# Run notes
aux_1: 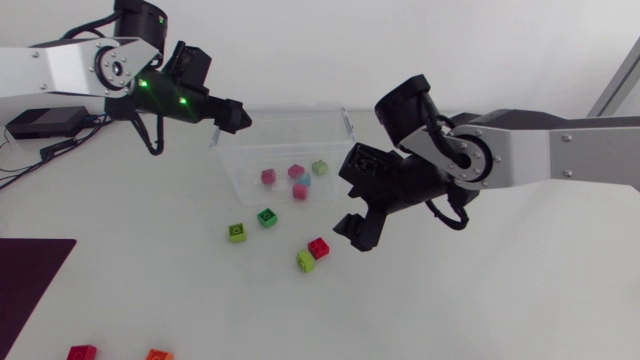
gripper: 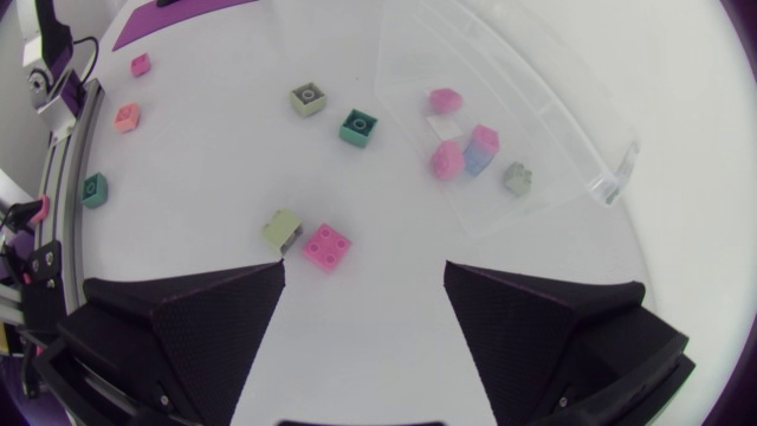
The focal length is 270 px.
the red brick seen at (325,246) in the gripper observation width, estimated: 3.1 cm.
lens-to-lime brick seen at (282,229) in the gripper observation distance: 20.9 cm.
